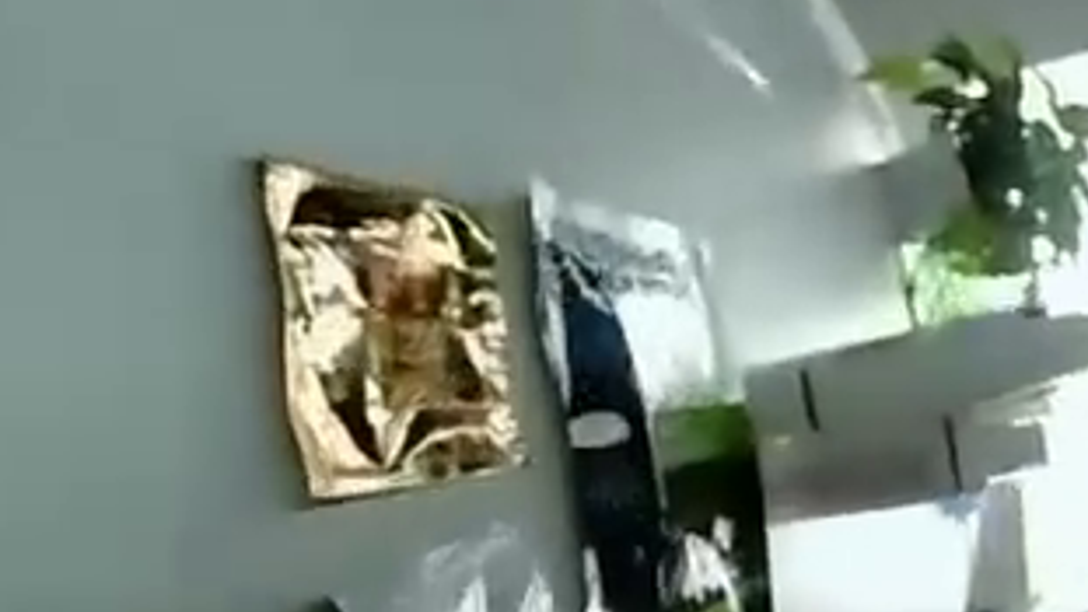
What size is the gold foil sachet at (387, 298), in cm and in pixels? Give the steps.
True size ≈ 6.0 cm
Endpoints: (374, 188), (410, 483)
Size in pixels = √((410 - 374)² + (483 - 188)²) = 297 px
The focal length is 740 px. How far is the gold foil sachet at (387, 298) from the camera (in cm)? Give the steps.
Depth = focal length × true size / size in pixels = 740 × 6.0 / 297 = 14.9 cm
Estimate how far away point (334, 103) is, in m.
0.143
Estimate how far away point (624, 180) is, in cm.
23.4
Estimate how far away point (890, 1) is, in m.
1.931
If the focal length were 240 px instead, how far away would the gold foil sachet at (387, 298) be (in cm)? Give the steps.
Depth = focal length × true size / size in pixels = 240 × 6.0 / 297 = 4.8 cm
